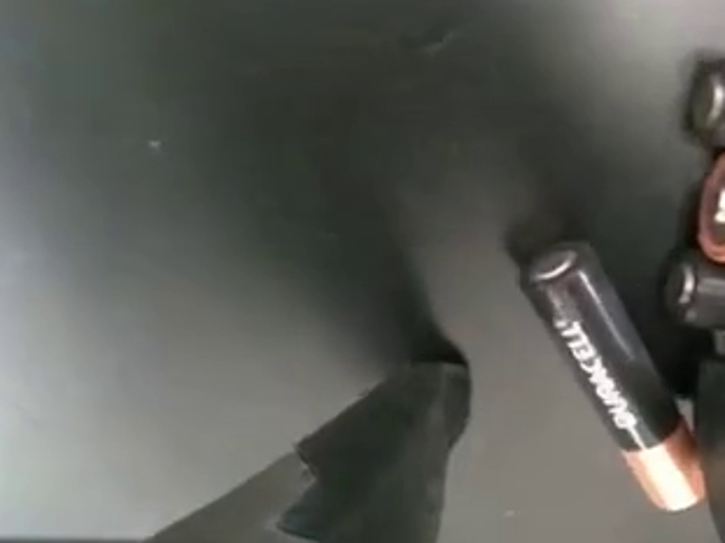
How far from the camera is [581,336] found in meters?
0.101

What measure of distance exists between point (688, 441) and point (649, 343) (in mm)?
16

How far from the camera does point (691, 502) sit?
110 millimetres

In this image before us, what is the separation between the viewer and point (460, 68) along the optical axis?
0.311 feet

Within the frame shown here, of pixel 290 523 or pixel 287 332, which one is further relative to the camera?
pixel 287 332

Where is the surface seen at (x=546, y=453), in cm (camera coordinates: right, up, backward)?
(2.9, -2.9, -11.7)

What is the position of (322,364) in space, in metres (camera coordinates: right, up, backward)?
(-0.005, -0.013, -0.113)

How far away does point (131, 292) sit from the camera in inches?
4.32

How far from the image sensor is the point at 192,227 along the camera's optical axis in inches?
4.15

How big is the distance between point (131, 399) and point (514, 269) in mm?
59

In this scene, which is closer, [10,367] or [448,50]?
[448,50]

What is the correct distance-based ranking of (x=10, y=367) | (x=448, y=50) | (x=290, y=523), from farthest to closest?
(x=10, y=367), (x=448, y=50), (x=290, y=523)

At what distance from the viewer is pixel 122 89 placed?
3.88 inches

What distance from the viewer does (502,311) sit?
0.108 meters

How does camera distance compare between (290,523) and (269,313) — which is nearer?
(290,523)

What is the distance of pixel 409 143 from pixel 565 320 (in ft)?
0.103

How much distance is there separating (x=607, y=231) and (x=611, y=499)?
0.154 ft

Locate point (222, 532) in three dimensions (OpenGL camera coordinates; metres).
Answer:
(-0.011, -0.021, -0.063)

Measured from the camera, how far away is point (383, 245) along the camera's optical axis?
0.105 m

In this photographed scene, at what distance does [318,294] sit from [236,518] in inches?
1.84

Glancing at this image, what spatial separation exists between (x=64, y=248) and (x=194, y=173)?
21 mm

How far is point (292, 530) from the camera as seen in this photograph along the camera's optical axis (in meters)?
0.063

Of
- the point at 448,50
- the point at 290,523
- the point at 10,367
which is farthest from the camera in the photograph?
the point at 10,367
